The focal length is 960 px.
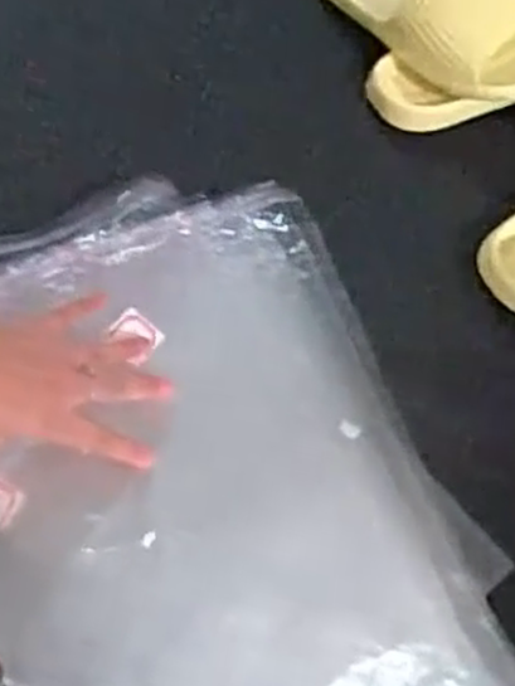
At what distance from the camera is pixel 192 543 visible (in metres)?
0.659

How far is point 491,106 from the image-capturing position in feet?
2.602

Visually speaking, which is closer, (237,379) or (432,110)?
(237,379)

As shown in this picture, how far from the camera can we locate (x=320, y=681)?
2.040ft

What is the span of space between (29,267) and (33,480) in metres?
0.160

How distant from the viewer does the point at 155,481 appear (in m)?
0.672

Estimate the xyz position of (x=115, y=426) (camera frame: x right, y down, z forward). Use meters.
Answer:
(-0.096, 0.055, 0.653)

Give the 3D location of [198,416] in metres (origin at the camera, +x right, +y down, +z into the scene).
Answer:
(-0.043, 0.051, 0.694)

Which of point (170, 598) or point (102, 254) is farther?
point (102, 254)

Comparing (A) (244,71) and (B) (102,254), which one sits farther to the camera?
(A) (244,71)

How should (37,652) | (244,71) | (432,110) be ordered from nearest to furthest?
(37,652), (432,110), (244,71)

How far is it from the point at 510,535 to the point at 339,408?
140 millimetres

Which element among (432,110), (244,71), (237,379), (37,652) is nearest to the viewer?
(37,652)

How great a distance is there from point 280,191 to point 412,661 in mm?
342

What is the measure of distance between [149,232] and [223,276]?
68mm

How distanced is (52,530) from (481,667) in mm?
283

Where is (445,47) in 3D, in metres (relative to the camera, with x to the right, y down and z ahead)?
(0.153, -0.242, 0.787)

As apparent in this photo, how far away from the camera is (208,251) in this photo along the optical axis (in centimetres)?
73.0

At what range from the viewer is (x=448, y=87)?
78.3cm

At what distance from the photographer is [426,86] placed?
31.31 inches

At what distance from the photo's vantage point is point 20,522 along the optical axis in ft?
2.124

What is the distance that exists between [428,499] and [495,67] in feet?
1.128

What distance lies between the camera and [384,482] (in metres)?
0.687
